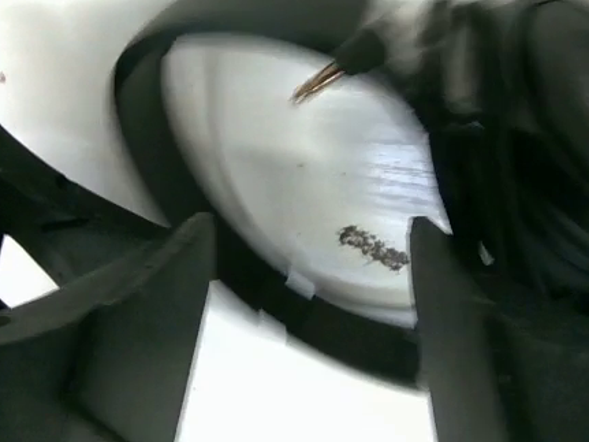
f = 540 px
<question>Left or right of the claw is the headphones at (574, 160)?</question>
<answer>right</answer>
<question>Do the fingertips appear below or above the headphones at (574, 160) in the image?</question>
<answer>below</answer>
